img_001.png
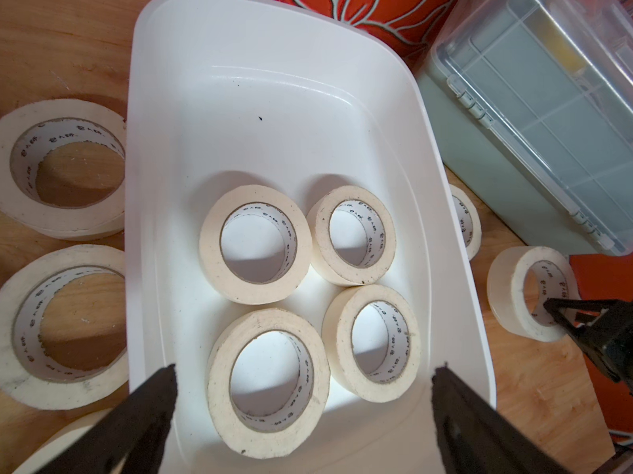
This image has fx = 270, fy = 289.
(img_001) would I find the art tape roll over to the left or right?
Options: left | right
left

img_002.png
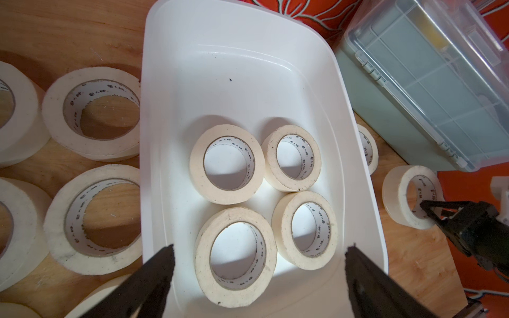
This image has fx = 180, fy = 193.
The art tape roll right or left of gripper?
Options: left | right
left

